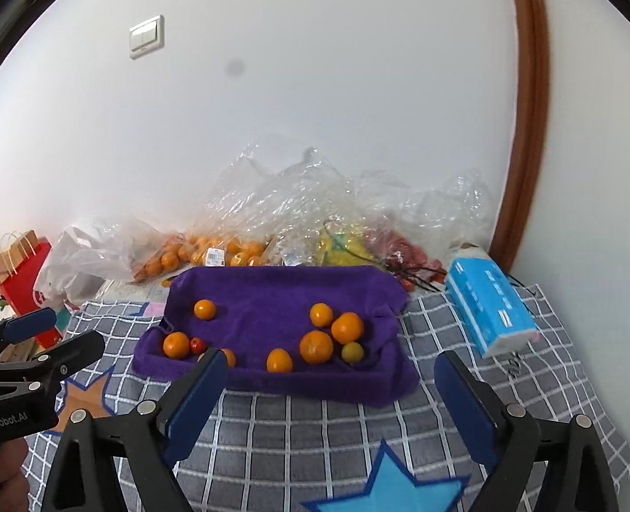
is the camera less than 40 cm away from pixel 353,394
Yes.

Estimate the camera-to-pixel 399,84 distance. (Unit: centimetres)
42.1

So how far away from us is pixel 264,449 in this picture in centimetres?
23.8

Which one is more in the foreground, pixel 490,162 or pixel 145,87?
pixel 145,87

